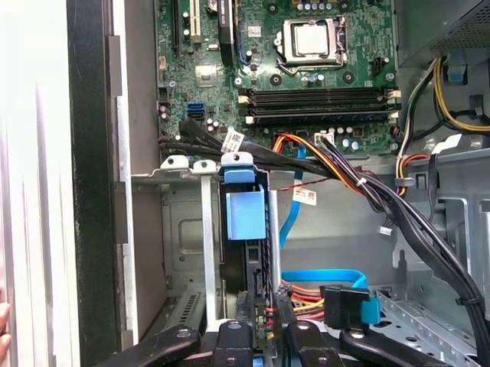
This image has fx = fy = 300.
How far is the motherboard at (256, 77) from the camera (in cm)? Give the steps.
Physical size ≈ 24.2 cm
Endpoints: (158, 77), (395, 77)
Apparent size = 395 - 158 = 237 px
Distance from the camera = focal length × physical size / apparent size = 300 × 24.2 / 237 = 30.6 cm
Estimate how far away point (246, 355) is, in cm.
8.9
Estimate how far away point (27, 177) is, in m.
0.322
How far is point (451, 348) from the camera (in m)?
0.200
